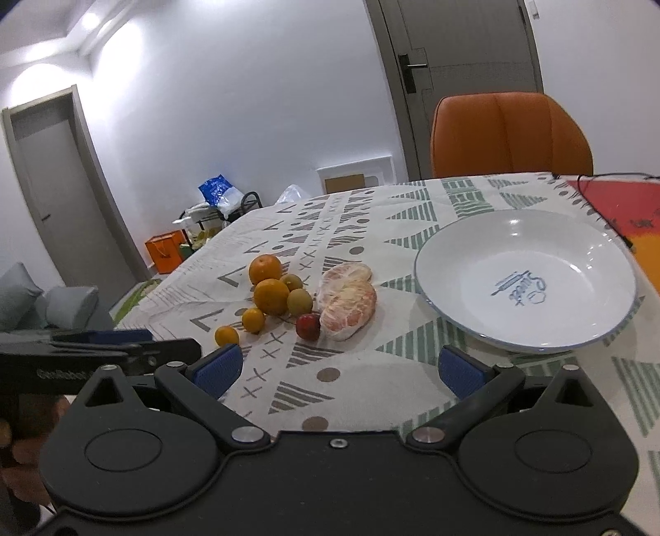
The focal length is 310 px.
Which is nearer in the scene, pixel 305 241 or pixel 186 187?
pixel 305 241

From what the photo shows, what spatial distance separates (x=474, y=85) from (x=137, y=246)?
287.1cm

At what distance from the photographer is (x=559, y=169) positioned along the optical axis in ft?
2.072

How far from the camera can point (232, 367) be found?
120 millimetres

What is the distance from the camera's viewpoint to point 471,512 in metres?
0.034

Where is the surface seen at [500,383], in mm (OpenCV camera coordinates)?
(45, 31, 74)

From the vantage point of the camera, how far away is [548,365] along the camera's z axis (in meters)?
0.174

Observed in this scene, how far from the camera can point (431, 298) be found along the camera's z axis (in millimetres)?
221

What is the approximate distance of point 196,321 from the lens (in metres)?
0.342

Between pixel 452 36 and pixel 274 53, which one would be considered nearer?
pixel 452 36

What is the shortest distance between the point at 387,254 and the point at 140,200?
2656mm

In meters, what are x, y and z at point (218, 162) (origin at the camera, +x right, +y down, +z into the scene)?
(-0.833, -0.754, 1.907)

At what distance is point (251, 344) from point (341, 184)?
1.600 meters

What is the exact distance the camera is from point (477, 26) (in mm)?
1104

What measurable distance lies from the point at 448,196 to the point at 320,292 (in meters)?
0.283

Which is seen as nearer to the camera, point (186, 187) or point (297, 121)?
point (297, 121)

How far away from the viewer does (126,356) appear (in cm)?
12.2

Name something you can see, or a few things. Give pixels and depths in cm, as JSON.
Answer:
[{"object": "plate", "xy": [446, 288], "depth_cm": 25.7}, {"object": "red fruit", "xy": [308, 326], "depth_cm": 25.9}, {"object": "pomelo", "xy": [349, 303], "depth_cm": 26.7}]
